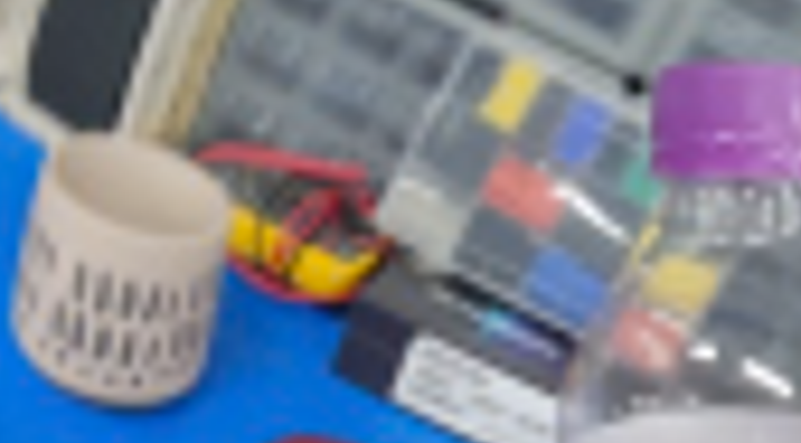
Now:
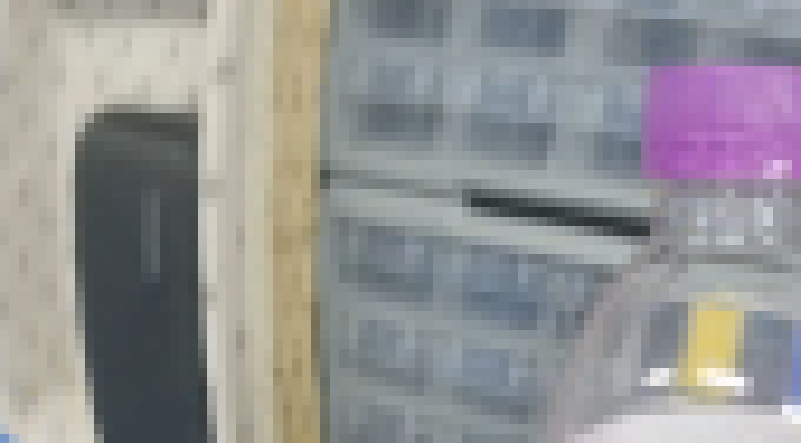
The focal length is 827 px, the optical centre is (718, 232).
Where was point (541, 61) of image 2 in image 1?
out of view
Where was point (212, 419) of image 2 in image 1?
[139, 52]
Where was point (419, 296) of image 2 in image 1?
[314, 17]
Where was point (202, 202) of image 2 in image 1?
out of view
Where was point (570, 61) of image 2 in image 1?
out of view
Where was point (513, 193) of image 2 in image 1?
out of view
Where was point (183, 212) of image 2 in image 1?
out of view
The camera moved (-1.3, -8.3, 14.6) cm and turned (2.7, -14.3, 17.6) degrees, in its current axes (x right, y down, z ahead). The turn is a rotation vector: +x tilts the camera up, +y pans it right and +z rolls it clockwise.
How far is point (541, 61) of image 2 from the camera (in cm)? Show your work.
In image 1: out of view, so can't triangulate
Estimated depth ≈ 36.8 cm
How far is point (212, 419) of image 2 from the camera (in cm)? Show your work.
In image 1: (139, 52)
Lens distortion: too large to triangulate
Estimated depth ≈ 33.6 cm
